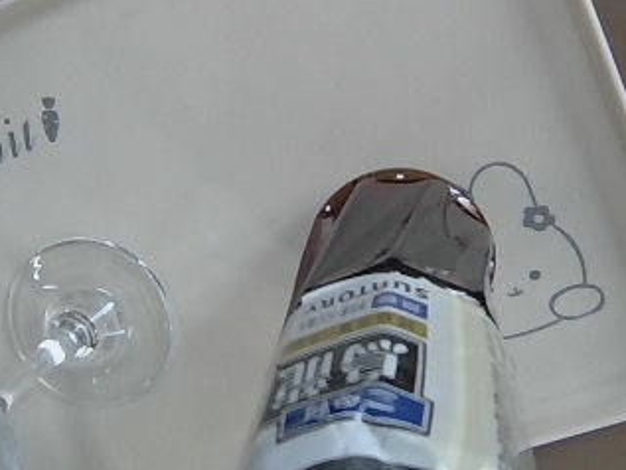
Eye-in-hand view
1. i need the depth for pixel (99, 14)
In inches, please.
13.1 in
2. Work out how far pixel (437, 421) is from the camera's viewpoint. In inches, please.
6.2 in
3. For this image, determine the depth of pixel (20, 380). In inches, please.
14.8 in
